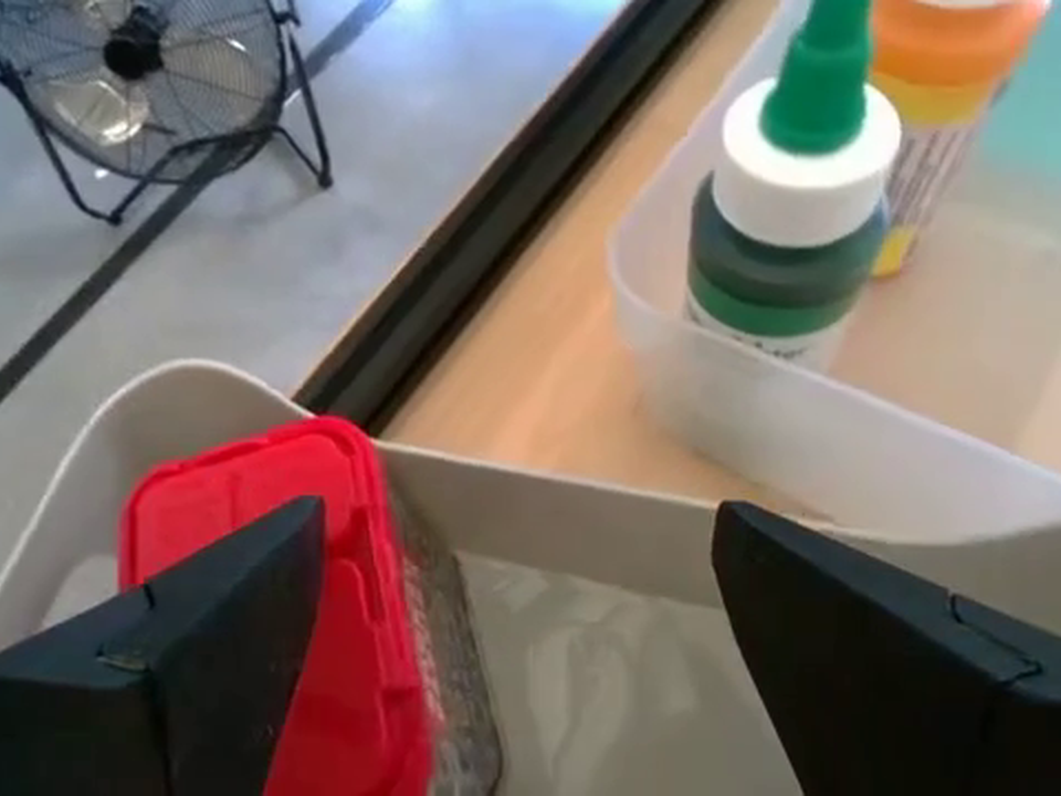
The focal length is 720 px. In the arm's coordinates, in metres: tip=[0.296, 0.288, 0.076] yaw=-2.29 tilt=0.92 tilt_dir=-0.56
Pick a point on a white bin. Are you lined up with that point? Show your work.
White bin: pixel (628, 706)
Going straight down, the gripper lands at: (562, 650)
Gap right in the picture ≈ 0.014 m
Gap up in the picture ≈ -0.013 m
Picture right, in the arm's axes = (cos(yaw), sin(yaw)) = (cos(-2.29), sin(-2.29)) = (-0.659, -0.752)
Picture up, in the arm's axes = (-sin(yaw), cos(yaw)) = (0.752, -0.659)
Move = gap right * picture right + gap up * picture up = 0.014 * (-0.659, -0.752) + (-0.013) * (0.752, -0.659) = (-0.019, -0.002) m
Goal = tip + move = (0.296, 0.288) + (-0.019, -0.002) = (0.277, 0.286) m
Length of the move = sqrt((-0.019)^2 + (-0.002)^2) = 0.019 m
Lined up (within 0.02 m)? 0.019 < 0.02, so yes
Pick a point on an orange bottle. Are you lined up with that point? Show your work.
Orange bottle: pixel (953, 43)
Going straight down, the gripper lands at: (562, 650)
Gap right in the picture ≈ 0.093 m
Gap up in the picture ≈ 0.095 m
Picture right, in the arm's axes = (cos(yaw), sin(yaw)) = (cos(-2.29), sin(-2.29)) = (-0.659, -0.752)
Picture up, in the arm's axes = (-sin(yaw), cos(yaw)) = (0.752, -0.659)
Move = gap right * picture right + gap up * picture up = 0.093 * (-0.659, -0.752) + 0.095 * (0.752, -0.659) = (0.010, -0.133) m
Goal = tip + move = (0.296, 0.288) + (0.010, -0.133) = (0.306, 0.155) m
Length of the move = sqrt(0.010^2 + (-0.133)^2) = 0.133 m
Lined up (within 0.02 m)? 0.133 >= 0.02, so no
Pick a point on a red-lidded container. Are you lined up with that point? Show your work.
Red-lidded container: pixel (352, 748)
Going straight down, the gripper lands at: (562, 650)
Gap right in the picture ≈ -0.025 m
Gap up in the picture ≈ -0.030 m
Picture right, in the arm's axes = (cos(yaw), sin(yaw)) = (cos(-2.29), sin(-2.29)) = (-0.659, -0.752)
Picture up, in the arm's axes = (-sin(yaw), cos(yaw)) = (0.752, -0.659)
Move = gap right * picture right + gap up * picture up = -0.025 * (-0.659, -0.752) + (-0.030) * (0.752, -0.659) = (-0.006, 0.039) m
Goal = tip + move = (0.296, 0.288) + (-0.006, 0.039) = (0.290, 0.327) m
Length of the move = sqrt((-0.006)^2 + 0.039^2) = 0.039 m
Lined up (within 0.02 m)? 0.039 >= 0.02, so no
